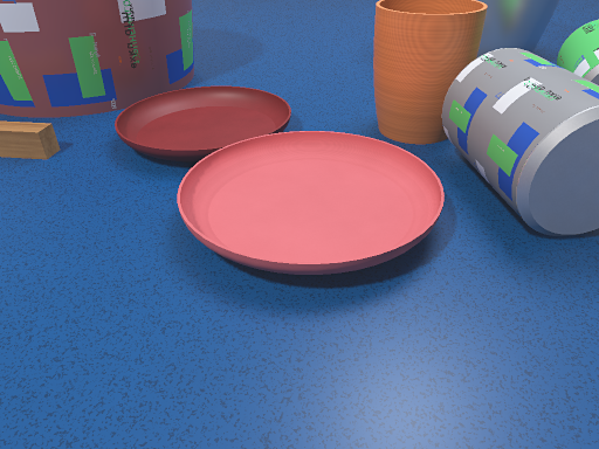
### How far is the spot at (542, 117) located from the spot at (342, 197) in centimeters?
11.3

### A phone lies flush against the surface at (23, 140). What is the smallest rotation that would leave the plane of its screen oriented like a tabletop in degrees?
90

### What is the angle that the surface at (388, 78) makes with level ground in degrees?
85

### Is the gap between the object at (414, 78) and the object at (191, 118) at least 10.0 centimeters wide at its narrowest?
no

